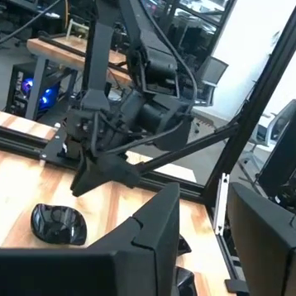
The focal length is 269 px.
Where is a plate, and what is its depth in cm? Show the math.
Position in the image: (57, 223)
Endpoints: (31, 222), (86, 228)
Span in the image = √((86 - 31)² + (228 - 222)²) = 55 px
Physical span ≈ 8.4 cm
Distance from the camera = focal length · physical span / span in the image = 269 · 8.4 / 55 = 41.1 cm
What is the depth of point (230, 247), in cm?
67.1
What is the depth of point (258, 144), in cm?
358.1
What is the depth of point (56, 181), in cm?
56.5
